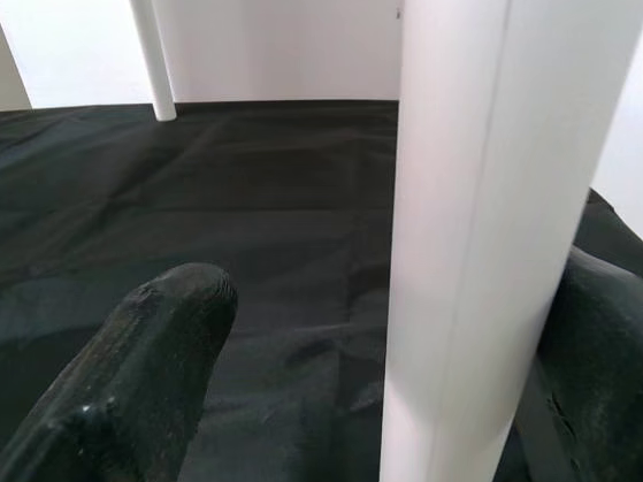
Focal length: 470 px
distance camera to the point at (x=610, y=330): 6.9 cm.
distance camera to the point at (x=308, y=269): 25.7 cm.
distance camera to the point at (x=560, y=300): 7.9 cm.
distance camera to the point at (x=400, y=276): 8.0 cm.
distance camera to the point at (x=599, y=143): 6.2 cm.
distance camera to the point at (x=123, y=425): 6.0 cm.
